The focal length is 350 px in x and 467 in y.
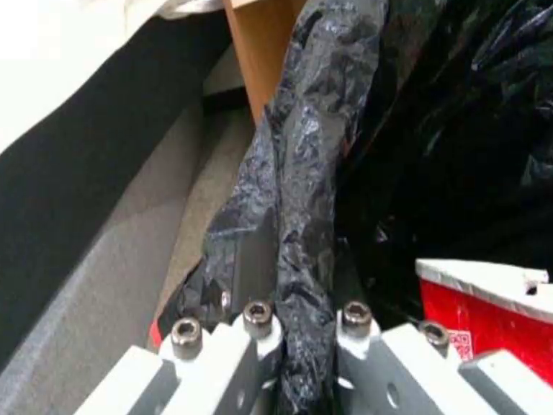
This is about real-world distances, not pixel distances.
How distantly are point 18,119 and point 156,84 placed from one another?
27.0 centimetres

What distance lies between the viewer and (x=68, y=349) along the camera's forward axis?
35.1cm

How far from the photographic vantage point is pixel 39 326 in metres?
0.33

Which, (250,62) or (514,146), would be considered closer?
(514,146)

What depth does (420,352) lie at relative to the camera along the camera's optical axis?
0.08 meters

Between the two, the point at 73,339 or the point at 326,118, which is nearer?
the point at 326,118

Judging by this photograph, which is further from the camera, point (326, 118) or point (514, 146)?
point (514, 146)

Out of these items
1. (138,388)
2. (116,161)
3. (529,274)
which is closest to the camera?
(138,388)

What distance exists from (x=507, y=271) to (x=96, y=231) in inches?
15.83

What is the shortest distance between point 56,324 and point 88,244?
80mm

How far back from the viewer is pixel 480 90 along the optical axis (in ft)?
0.60

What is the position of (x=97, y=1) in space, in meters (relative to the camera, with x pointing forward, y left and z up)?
(0.351, 0.182, 0.157)

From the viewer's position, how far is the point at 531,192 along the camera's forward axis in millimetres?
203

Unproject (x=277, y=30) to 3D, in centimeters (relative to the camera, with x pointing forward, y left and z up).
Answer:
(69.3, -0.1, 25.8)

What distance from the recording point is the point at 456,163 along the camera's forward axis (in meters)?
0.20

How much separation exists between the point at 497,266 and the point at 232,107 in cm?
90.8

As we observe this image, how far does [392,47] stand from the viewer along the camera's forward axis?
143 mm

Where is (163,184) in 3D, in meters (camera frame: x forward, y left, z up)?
(0.619, 0.203, 0.030)

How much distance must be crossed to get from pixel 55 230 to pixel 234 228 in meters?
0.31

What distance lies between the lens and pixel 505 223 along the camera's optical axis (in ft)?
0.70

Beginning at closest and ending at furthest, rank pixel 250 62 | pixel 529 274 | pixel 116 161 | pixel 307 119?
1. pixel 307 119
2. pixel 529 274
3. pixel 116 161
4. pixel 250 62

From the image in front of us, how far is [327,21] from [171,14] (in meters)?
0.46

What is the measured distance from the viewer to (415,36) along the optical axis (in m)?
0.14
